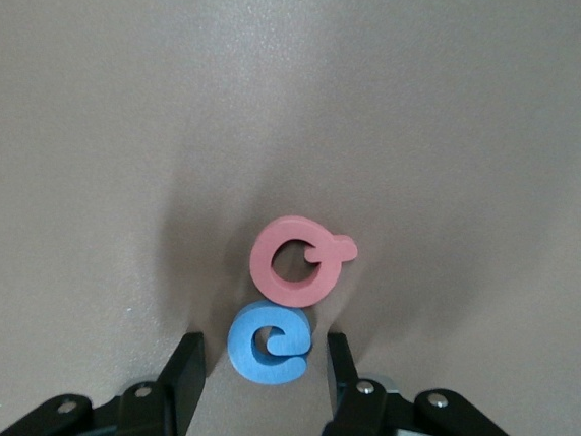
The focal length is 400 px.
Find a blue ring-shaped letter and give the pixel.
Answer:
(269,345)

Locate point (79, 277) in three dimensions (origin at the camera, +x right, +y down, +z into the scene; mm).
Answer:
(-82, 23, 152)

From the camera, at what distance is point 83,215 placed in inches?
5.81

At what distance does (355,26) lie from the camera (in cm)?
13.5

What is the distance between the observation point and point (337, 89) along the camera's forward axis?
139 millimetres

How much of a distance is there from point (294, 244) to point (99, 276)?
0.08 metres

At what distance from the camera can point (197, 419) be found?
0.531ft

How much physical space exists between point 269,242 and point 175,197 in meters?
0.04

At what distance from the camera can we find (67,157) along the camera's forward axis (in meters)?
0.14

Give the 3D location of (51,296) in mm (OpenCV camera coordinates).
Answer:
(-93, 31, 153)

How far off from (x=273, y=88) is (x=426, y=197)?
69 millimetres

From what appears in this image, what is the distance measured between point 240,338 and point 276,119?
79 mm

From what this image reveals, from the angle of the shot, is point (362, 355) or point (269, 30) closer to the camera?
point (269, 30)

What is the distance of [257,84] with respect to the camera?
139 mm

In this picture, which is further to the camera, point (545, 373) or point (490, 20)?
point (545, 373)

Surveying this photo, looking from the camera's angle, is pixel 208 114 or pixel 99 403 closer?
pixel 208 114

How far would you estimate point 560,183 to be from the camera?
14.4 cm

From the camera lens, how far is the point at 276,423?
16.2 centimetres
